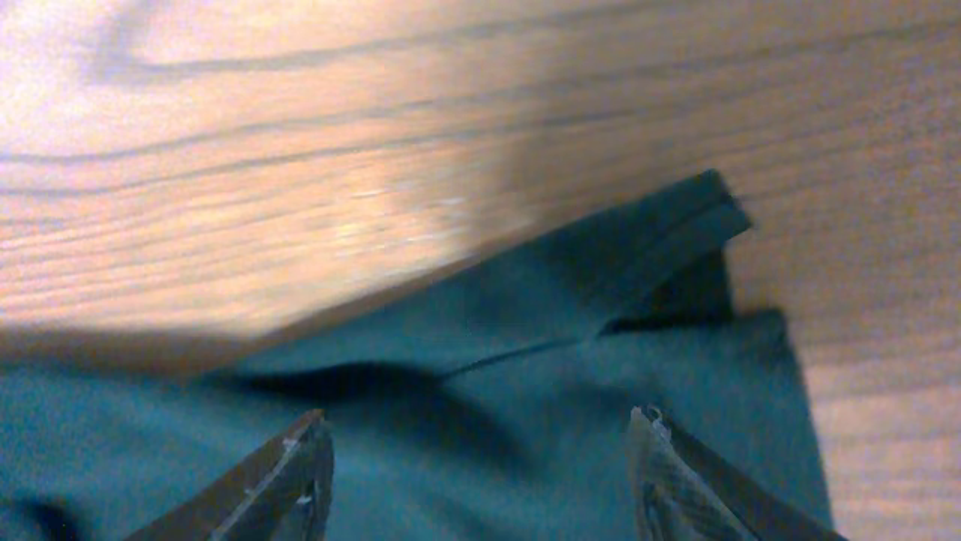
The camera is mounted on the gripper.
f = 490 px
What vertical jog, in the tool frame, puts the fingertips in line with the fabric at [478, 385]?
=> 2.2 centimetres down
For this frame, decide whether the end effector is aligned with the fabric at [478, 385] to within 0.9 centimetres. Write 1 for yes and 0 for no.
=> 0
